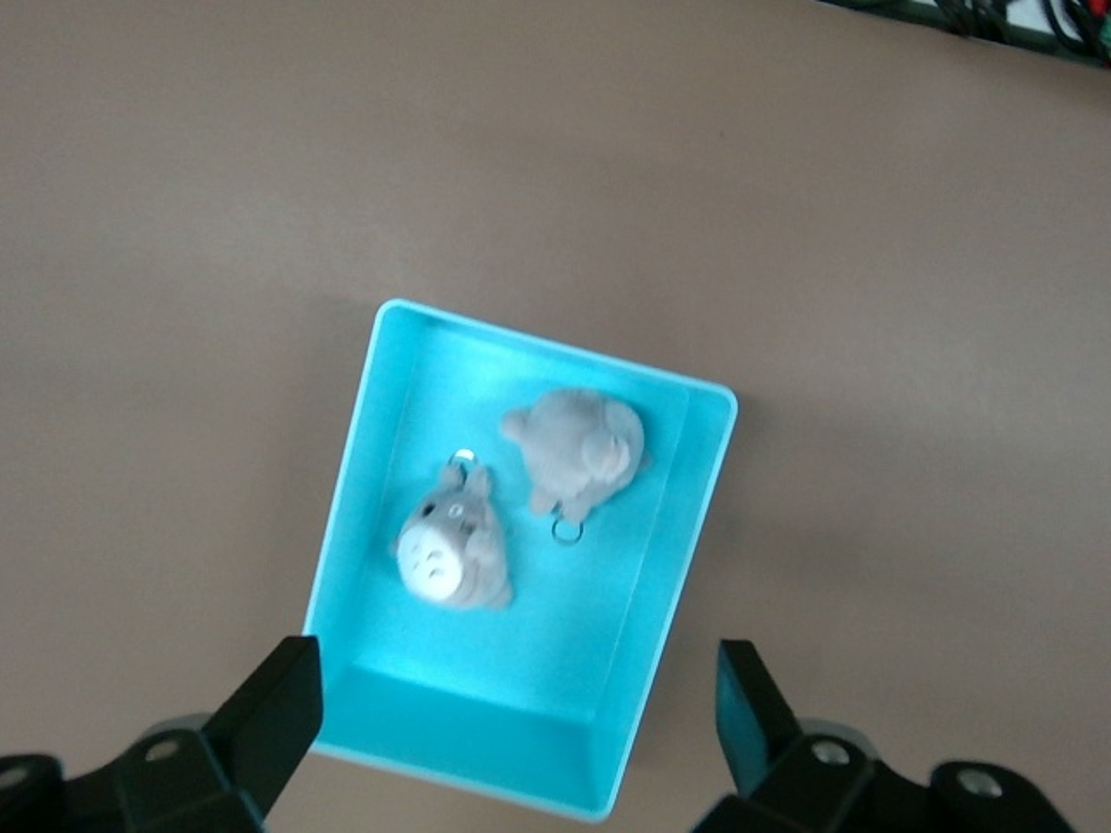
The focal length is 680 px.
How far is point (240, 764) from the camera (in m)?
0.115
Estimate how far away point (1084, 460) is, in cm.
54.4
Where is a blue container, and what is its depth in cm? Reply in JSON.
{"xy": [523, 712], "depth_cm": 57.2}
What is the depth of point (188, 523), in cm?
55.5
